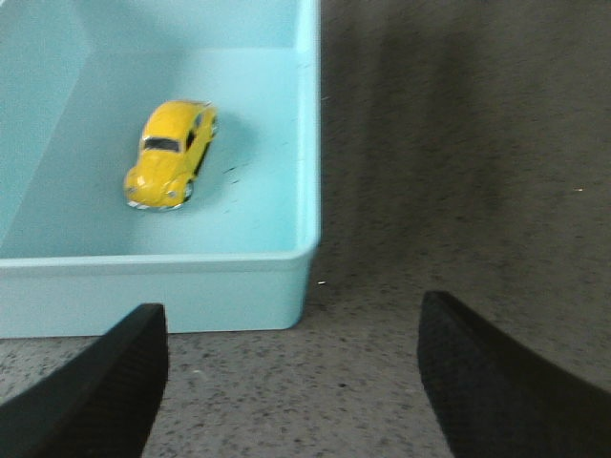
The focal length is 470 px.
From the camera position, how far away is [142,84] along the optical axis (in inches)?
17.84

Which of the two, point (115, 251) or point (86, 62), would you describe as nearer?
point (115, 251)

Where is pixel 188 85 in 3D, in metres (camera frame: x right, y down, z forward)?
(-0.113, -0.117, 0.451)

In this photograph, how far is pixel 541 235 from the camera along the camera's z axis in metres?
0.343

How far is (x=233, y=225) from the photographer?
0.351m

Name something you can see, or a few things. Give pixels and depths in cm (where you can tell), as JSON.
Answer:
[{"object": "blue box", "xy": [295, 172]}, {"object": "yellow beetle", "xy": [169, 152], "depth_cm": 34.7}]

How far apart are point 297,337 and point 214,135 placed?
19.1cm

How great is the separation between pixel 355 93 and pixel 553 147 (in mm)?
178

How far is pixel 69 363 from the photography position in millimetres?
83

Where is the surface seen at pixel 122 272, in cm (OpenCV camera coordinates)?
(-8.9, 3.1, 22.8)

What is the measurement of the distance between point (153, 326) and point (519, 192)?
336 millimetres

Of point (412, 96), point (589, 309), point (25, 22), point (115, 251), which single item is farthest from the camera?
point (412, 96)

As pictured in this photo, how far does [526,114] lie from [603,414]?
405 millimetres

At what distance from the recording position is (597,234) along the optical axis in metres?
0.342

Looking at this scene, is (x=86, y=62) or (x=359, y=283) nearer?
(x=359, y=283)

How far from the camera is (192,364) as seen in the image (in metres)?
0.291

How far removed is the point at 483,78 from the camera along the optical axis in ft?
1.490

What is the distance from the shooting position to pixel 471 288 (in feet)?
1.046
